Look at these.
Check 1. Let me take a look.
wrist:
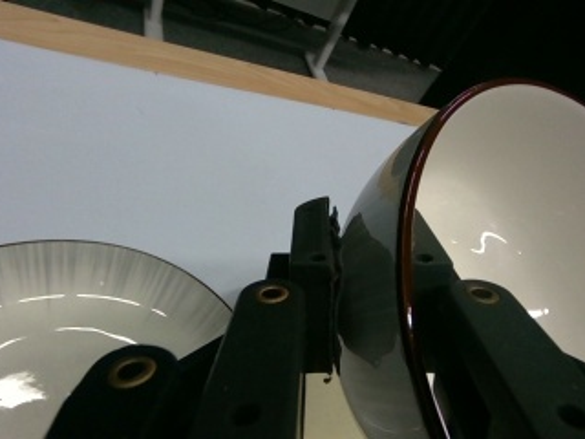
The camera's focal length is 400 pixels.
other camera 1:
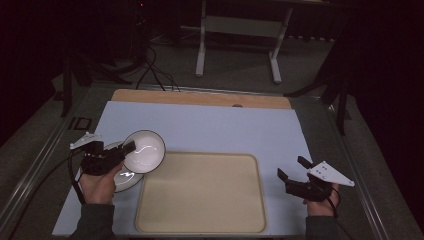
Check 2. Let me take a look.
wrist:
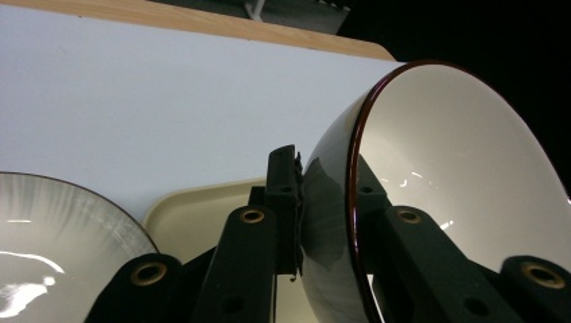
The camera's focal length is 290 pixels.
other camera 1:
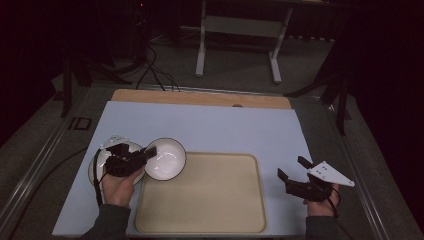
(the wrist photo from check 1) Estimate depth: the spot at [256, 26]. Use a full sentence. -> Relative to the camera, the spot at [256, 26] sits at a depth of 78.9 inches.
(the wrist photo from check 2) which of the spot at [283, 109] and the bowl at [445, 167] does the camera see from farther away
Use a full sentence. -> Of the pair the spot at [283, 109] and the bowl at [445, 167], the one farther out is the spot at [283, 109].
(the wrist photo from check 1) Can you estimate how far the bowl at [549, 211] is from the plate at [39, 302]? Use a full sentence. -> The 3D distance between the plate at [39, 302] and the bowl at [549, 211] comes to 9.6 inches.
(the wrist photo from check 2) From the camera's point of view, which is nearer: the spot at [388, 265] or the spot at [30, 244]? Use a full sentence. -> Comparing how far the spot at [388, 265] and the spot at [30, 244] are from the camera, the nearer is the spot at [388, 265].
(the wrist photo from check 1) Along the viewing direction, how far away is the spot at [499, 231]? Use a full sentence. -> Measured from the camera, the spot at [499, 231] is 6.7 inches away.
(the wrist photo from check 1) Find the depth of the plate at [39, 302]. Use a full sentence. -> From the look of it, the plate at [39, 302] is 7.9 inches from the camera.
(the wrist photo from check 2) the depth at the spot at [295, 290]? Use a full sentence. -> The distance between the lens and the spot at [295, 290] is 8.6 inches.
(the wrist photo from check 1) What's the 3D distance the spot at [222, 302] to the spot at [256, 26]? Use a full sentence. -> Measured in 3D, the distance from the spot at [222, 302] to the spot at [256, 26] is 81.1 inches.
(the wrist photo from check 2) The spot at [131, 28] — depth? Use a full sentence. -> The depth of the spot at [131, 28] is 13.0 inches.
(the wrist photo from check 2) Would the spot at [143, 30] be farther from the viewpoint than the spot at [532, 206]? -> Yes
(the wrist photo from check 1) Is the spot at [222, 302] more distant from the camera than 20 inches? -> No
